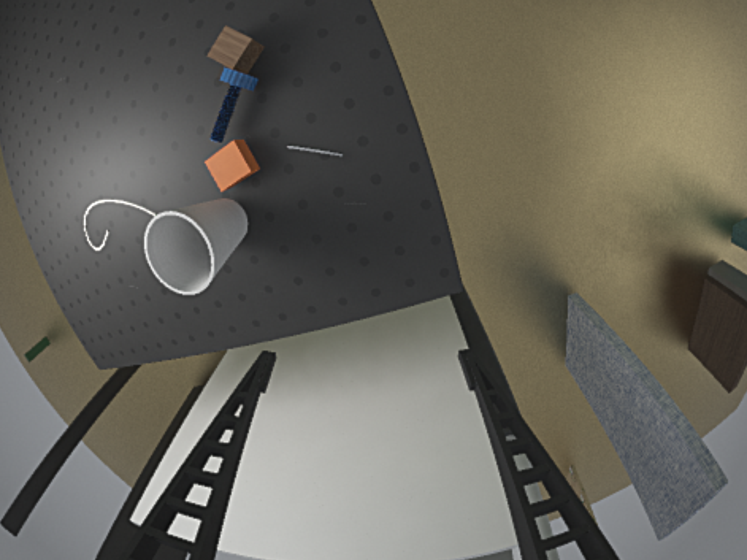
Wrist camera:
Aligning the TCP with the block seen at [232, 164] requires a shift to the left.
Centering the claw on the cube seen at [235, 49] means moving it 0.13 metres to the left and 0.18 metres up.
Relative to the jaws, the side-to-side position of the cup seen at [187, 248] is 0.20 metres to the left.
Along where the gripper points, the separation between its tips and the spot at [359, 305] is 0.22 metres.
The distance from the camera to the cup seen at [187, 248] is 0.31 metres.
